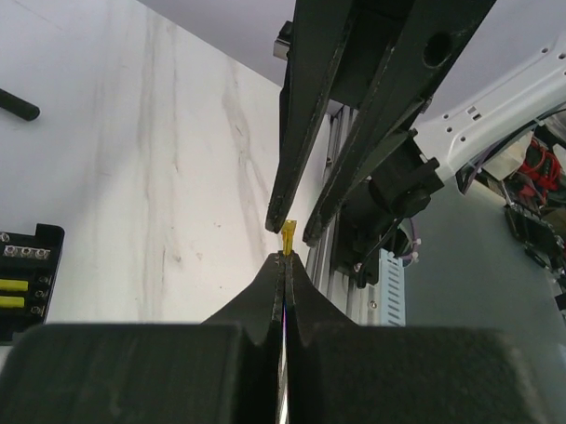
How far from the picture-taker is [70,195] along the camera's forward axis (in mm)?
348

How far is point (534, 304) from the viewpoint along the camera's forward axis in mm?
634

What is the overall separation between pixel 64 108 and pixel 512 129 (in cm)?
48.4

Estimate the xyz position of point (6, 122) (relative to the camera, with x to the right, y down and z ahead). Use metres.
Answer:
(-0.273, -0.089, 0.359)

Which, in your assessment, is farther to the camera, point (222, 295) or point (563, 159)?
point (563, 159)

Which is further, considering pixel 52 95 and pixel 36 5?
pixel 36 5

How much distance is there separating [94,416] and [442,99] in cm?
74.0

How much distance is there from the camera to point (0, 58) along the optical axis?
399mm

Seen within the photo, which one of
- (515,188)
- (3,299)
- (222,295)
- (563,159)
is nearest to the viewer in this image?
(3,299)

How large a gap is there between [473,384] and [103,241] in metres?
0.359

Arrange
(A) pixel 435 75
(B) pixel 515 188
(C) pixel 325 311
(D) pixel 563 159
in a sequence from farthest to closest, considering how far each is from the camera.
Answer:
1. (D) pixel 563 159
2. (B) pixel 515 188
3. (A) pixel 435 75
4. (C) pixel 325 311

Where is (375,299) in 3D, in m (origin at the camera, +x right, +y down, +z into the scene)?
(0.115, 0.110, 0.452)

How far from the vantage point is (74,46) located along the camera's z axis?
459mm

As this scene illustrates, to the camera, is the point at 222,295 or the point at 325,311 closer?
the point at 325,311

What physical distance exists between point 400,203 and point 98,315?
13.18 inches

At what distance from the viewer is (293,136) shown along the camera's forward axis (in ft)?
0.423

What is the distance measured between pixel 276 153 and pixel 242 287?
224mm

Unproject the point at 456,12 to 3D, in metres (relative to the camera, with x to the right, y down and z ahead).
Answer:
(0.048, -0.056, 0.101)

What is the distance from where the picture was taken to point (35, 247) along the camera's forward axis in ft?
0.929

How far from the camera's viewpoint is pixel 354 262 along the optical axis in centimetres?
45.9

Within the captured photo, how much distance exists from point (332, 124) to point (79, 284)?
1.623 ft

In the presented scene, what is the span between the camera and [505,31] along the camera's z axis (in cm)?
57.4

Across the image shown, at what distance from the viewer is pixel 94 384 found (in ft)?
0.099
